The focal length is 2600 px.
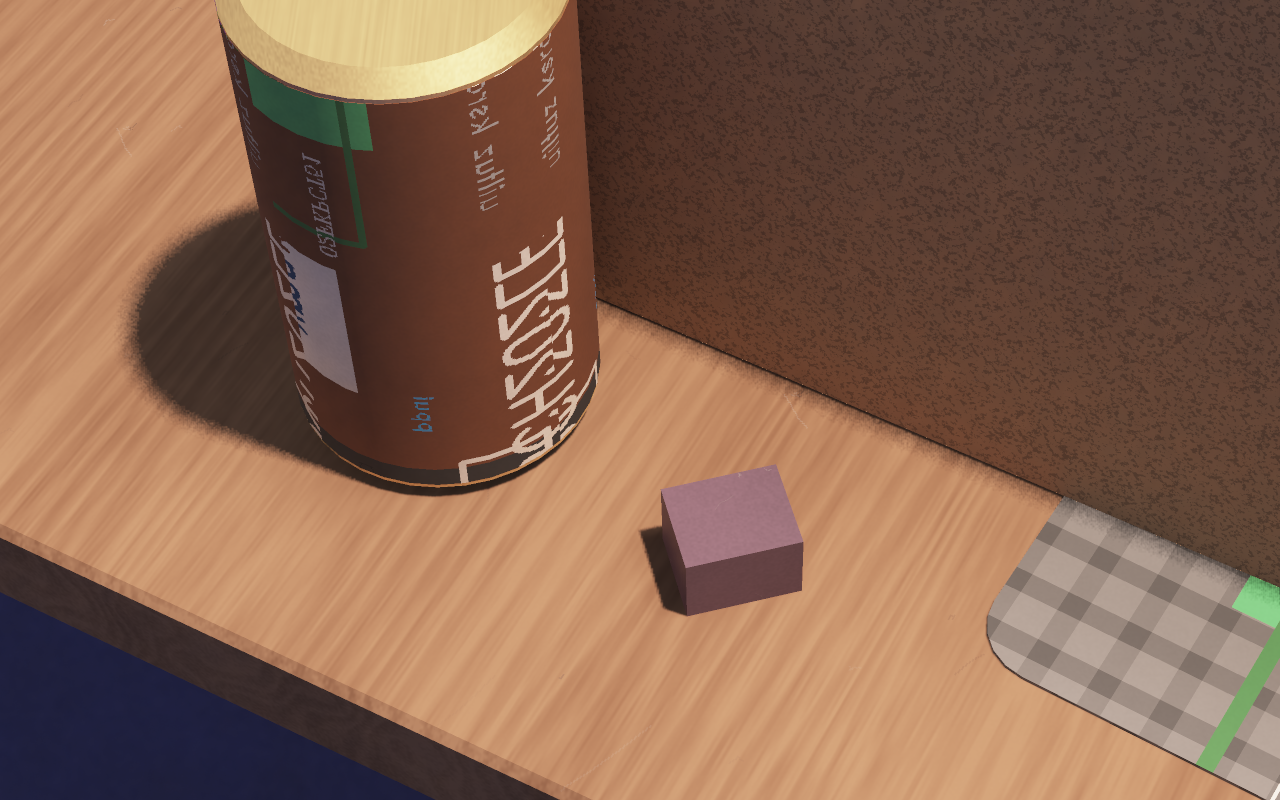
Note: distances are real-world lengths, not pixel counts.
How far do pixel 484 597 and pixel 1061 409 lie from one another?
0.404ft

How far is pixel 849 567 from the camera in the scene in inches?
21.00

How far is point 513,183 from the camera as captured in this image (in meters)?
0.482

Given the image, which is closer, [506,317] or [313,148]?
[313,148]

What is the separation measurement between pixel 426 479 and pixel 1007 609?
0.403 ft

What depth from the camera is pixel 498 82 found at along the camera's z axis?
461mm

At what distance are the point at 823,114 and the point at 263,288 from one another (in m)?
0.152

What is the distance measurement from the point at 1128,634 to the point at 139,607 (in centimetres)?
20.2

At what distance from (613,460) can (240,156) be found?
0.127m

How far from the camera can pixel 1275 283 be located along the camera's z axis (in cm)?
46.5

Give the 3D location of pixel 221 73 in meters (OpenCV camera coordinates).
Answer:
(-0.101, -0.079, 0.629)

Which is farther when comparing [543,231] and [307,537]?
[307,537]

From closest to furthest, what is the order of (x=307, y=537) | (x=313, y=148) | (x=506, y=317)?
(x=313, y=148)
(x=506, y=317)
(x=307, y=537)

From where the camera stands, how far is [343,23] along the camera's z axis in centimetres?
46.1

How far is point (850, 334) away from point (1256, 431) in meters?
0.089

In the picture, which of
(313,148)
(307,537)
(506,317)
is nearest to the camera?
(313,148)

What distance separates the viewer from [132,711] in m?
1.282

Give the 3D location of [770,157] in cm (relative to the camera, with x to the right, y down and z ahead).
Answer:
(2.6, -4.8, 51.3)

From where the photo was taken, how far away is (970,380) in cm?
53.1

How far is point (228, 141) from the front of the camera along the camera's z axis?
61.4cm

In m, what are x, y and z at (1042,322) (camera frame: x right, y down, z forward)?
(0.078, -0.015, 0.506)

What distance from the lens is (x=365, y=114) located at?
18.03 inches
